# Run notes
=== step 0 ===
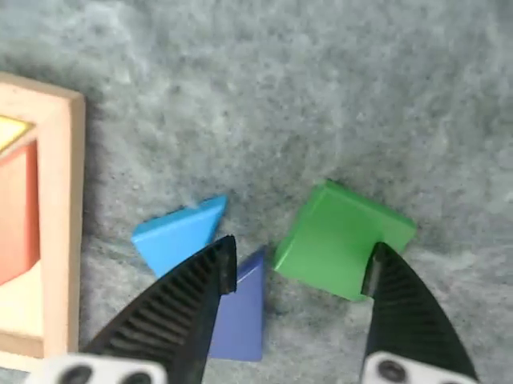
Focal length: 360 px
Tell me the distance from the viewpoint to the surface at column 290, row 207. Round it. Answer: roughly 12 centimetres
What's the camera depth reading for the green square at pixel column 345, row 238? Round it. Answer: roughly 12 centimetres
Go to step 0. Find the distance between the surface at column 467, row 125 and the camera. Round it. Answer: roughly 10 centimetres
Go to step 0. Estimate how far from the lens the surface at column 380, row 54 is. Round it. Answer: roughly 10 centimetres
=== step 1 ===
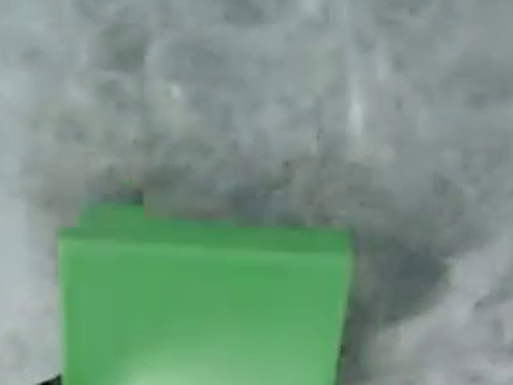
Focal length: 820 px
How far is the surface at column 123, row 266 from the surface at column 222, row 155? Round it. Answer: roughly 2 centimetres
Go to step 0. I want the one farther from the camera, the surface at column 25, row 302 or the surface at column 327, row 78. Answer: the surface at column 25, row 302
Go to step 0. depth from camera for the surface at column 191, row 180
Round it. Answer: roughly 12 centimetres
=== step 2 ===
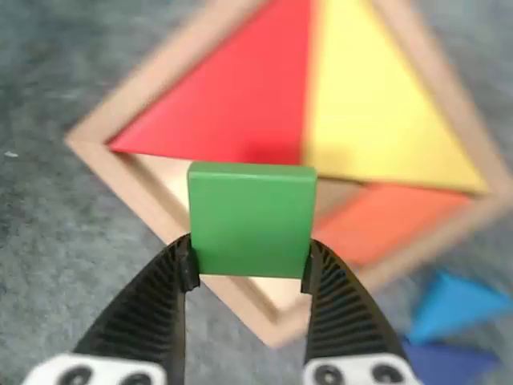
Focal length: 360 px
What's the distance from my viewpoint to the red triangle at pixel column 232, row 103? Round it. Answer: roughly 13 centimetres
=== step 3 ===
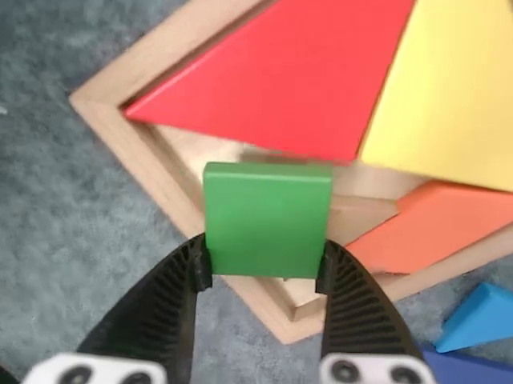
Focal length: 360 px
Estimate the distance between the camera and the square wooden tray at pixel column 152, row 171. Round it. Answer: roughly 11 centimetres
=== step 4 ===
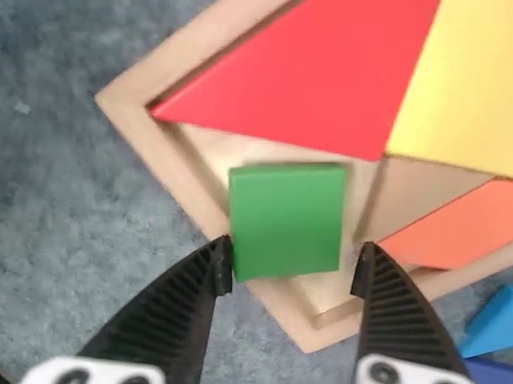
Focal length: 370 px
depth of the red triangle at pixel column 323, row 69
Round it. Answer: roughly 10 centimetres
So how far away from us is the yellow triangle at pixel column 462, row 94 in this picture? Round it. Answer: roughly 10 centimetres
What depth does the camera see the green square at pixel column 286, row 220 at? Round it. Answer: roughly 12 centimetres
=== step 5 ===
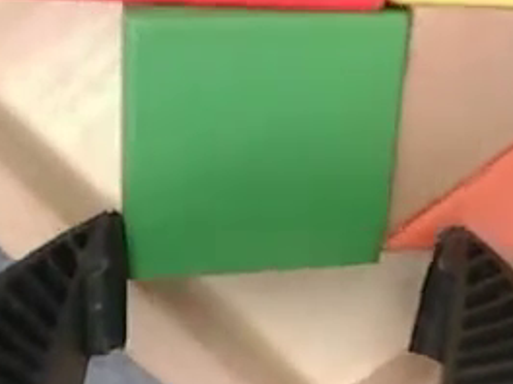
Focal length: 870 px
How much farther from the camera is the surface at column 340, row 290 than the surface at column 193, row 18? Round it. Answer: roughly 3 centimetres
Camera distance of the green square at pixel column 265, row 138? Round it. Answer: roughly 12 centimetres
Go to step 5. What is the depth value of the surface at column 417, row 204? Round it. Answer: roughly 13 centimetres
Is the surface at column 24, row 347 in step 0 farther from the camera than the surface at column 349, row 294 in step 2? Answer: yes
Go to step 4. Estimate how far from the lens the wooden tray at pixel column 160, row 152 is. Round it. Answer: roughly 11 centimetres
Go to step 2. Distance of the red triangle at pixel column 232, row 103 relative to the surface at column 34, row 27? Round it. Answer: roughly 8 centimetres
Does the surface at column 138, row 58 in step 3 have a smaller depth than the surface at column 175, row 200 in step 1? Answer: yes
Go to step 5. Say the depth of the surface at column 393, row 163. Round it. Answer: roughly 12 centimetres
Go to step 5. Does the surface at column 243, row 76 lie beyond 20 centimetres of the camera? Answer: no
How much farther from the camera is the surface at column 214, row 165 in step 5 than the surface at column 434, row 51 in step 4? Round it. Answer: 2 centimetres
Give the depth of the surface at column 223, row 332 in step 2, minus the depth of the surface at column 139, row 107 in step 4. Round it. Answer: 7 centimetres
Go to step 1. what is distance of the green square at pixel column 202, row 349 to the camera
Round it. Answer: roughly 11 centimetres
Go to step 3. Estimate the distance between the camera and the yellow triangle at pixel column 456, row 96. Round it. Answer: roughly 10 centimetres
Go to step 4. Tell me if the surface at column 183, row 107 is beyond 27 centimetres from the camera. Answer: no
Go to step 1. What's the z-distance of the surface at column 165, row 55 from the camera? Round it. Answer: roughly 11 centimetres
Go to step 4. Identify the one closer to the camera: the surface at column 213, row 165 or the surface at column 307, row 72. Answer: the surface at column 307, row 72
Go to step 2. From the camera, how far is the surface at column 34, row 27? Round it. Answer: roughly 13 centimetres
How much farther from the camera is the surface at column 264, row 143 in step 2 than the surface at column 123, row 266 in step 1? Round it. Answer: 4 centimetres
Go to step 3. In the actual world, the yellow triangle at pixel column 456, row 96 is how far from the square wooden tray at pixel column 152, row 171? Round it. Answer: roughly 9 centimetres
